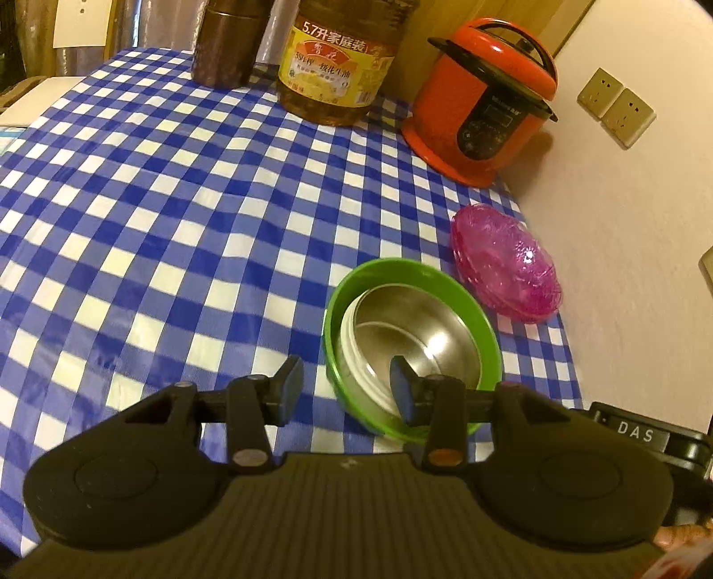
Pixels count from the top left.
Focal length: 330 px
Question: Along the optical axis, what's the offset from pixel (x=543, y=529) to pixel (x=239, y=96)?
[A] 1219 millimetres [B] 258 millimetres [C] 433 millimetres [D] 726 millimetres
Answer: [C] 433 millimetres

Question: I want to know how far pixel (x=592, y=260) is from the camera.
[A] 272 millimetres [B] 411 millimetres [C] 622 millimetres [D] 941 millimetres
Answer: [B] 411 millimetres

Question: Out of pixel (x=518, y=525) and pixel (x=83, y=371), which is closer in?
[A] pixel (x=518, y=525) [B] pixel (x=83, y=371)
Answer: [A] pixel (x=518, y=525)

Question: More than 640 millimetres between the camera and pixel (x=303, y=75)?
[A] No [B] Yes
Answer: [A] No

Question: Pixel (x=400, y=197) — depth?
[A] 192 millimetres [B] 125 millimetres [C] 456 millimetres [D] 296 millimetres
Answer: [C] 456 millimetres

